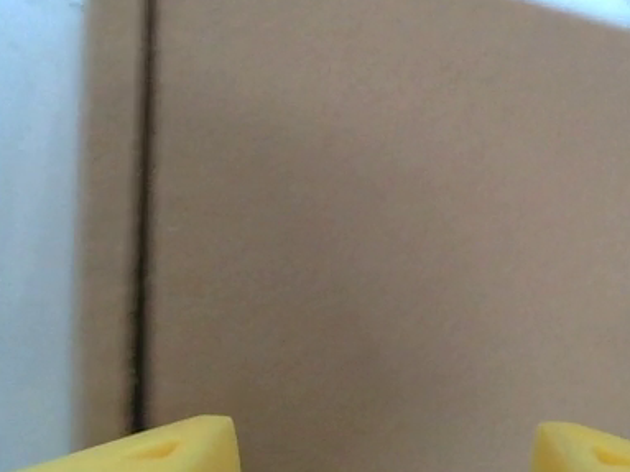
The spot at pixel column 262, row 423: less than 0.4 m from camera? (Y/N)
Y.

Of the spot at pixel column 178, row 337 and the spot at pixel column 591, row 229, which sits deeper in the scene?
spot at pixel column 591, row 229

Can you tell me which is farther away, the spot at pixel column 111, row 382 or the spot at pixel column 267, row 114?
spot at pixel column 267, row 114

How much more distant from the viewpoint is the spot at pixel column 624, row 186 than the spot at pixel column 410, row 231, in m? A rough figure will do. Leave out the unit.
0.03

